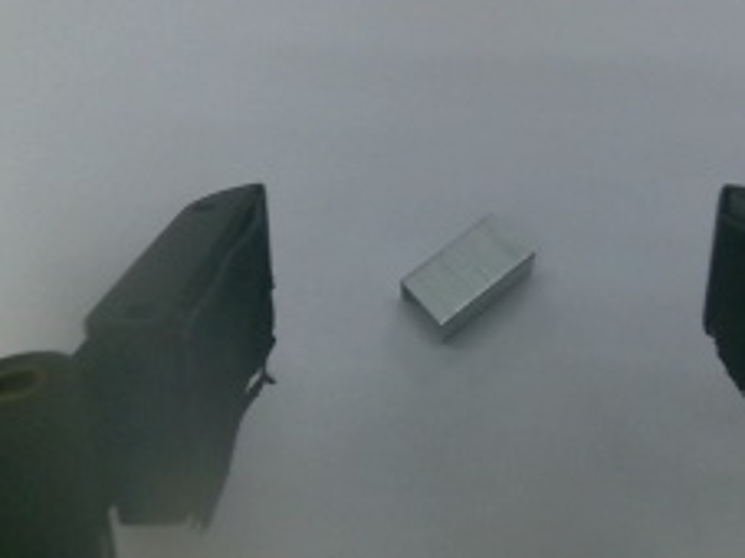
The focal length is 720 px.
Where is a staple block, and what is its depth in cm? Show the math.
Location: (467, 274)
Endpoints: (423, 310), (521, 233)
Span in the image = √((521 − 423)² + (310 − 233)²) = 125 px
Real span ≈ 2.5 cm
Distance from the camera = focal length × real span ÷ span in the image = 720 × 2.5 ÷ 125 = 14.4 cm
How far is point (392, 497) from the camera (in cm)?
12.0
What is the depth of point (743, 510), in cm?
11.7
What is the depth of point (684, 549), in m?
0.114
